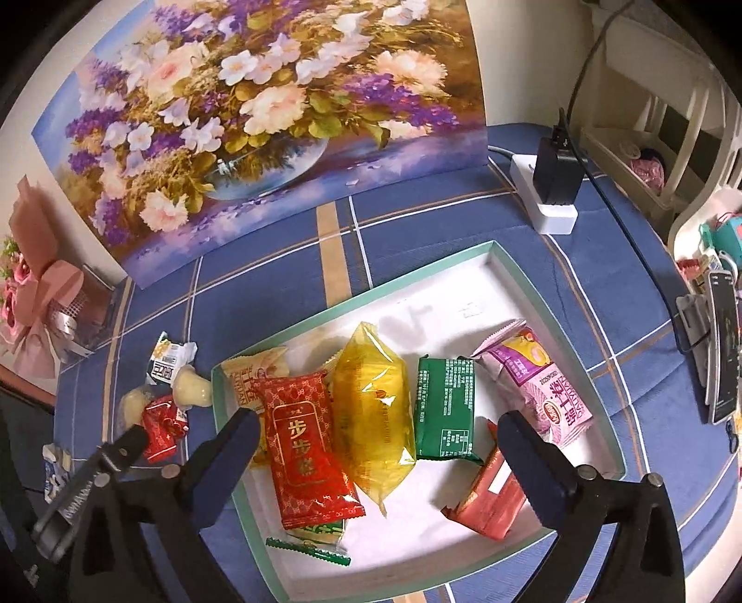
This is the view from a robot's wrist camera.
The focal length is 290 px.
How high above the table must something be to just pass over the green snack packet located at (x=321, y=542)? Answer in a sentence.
It reaches 3.1 centimeters.
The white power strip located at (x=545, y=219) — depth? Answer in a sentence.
The camera is 24.3 centimeters from the white power strip located at (x=545, y=219).
